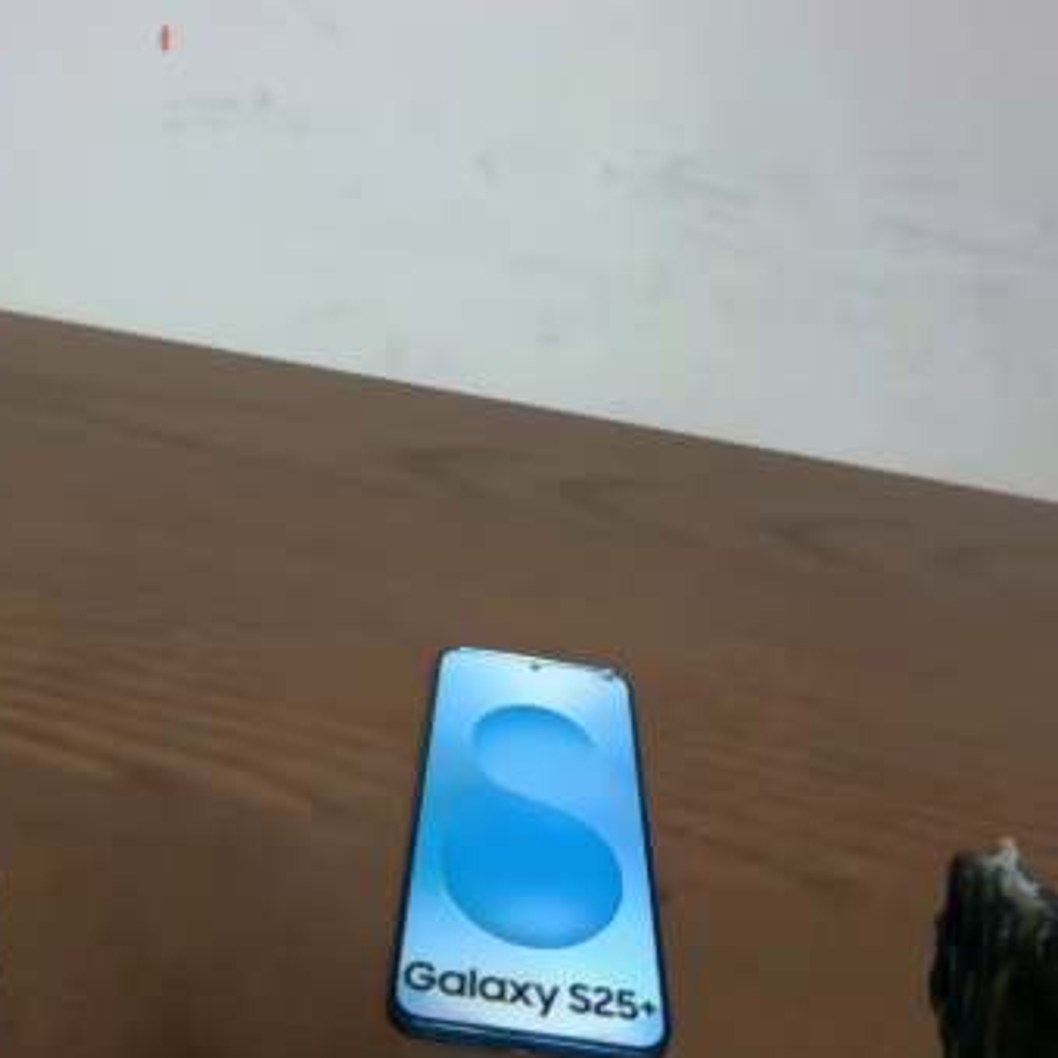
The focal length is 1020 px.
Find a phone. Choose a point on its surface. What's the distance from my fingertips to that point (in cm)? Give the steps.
Where the fingertips would meet: at (458, 919), depth ≈ 9.5 cm
Phone: at (527, 963), depth ≈ 27.6 cm
Ahead = object depth − fingertip depth = 27.6 − 9.5 = 18.1 cm
Right of the fingertips ≈ 1.7 cm
Down from the fingertips ≈ 7.6 cm
Total distance = √(ahead² + right² + down²) = √(18.1² + 1.7² + 7.6²) = 19.7 cm
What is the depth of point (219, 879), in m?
0.292
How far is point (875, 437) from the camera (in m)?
0.615
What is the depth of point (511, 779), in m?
0.333
